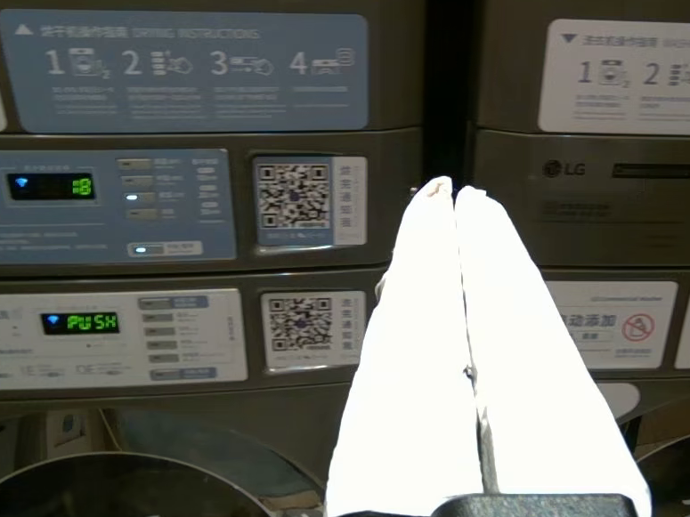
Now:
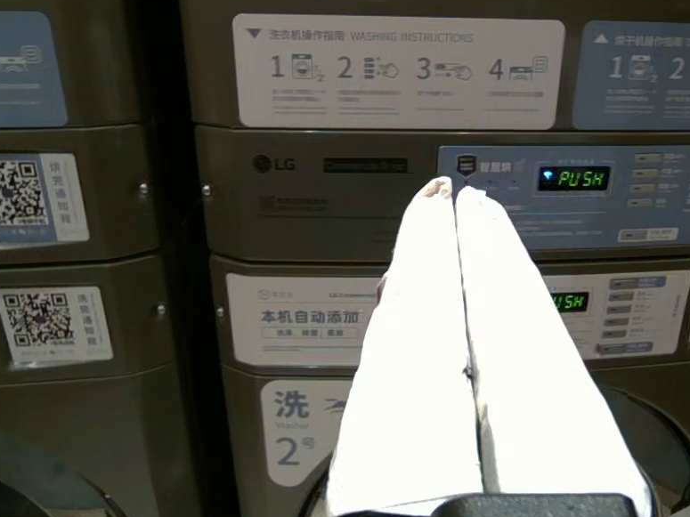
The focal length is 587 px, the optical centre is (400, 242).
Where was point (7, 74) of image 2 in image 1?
[319, 76]
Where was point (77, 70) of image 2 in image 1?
[383, 74]
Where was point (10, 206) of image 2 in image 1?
[294, 210]
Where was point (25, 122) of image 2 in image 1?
[327, 125]
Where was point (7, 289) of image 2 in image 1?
[275, 293]
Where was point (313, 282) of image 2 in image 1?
[578, 286]
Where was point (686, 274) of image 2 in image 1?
out of view
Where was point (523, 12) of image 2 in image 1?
out of view
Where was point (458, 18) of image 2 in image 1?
out of view
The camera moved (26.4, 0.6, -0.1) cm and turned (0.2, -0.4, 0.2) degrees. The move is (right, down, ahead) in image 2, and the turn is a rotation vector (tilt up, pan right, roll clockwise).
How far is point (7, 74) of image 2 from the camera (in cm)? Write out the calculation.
In image 1: (319, 76)
Lens distortion: small
With the camera's turn undone = (319, 76) rotated by (-0.2, 0.4, -0.2) degrees = (323, 79)
Disparity in x = 323 - 7 = 316 px
Pixels from centre = 323 - 400 = -77 px
Depth = (focal length × move right - pixels from centre × move ahead) / disparity = (587 × 26.4 - (-77) × (-0.1)) / 316 = (15496.8 - 7.7) / 316 = 15489.1 / 316 = 49.0 cm
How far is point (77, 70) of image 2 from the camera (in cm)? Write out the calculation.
In image 1: (383, 74)
Lens distortion: small
With the camera's turn undone = (383, 74) rotated by (-0.2, 0.4, -0.2) degrees = (387, 76)
Disparity in x = 387 - 77 = 310 px
Pixels from centre = 387 - 400 = -13 px
Depth = (focal length × move right - pixels from centre × move ahead) / disparity = (587 × 26.4 - (-13) × (-0.1)) / 310 = (15496.8 - 1.3) / 310 = 15495.5 / 310 = 50.0 cm
